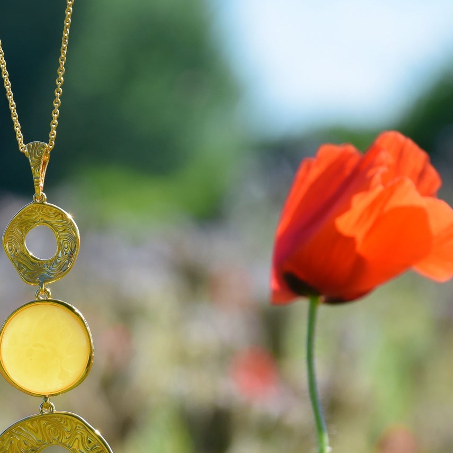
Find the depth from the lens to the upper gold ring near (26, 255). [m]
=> about 0.307 meters
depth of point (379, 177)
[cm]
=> about 26.3 centimeters
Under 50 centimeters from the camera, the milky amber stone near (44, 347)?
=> yes
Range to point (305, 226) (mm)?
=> about 272 millimeters
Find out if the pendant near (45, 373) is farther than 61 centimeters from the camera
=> no
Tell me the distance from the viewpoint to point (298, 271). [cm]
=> about 27.0 centimeters
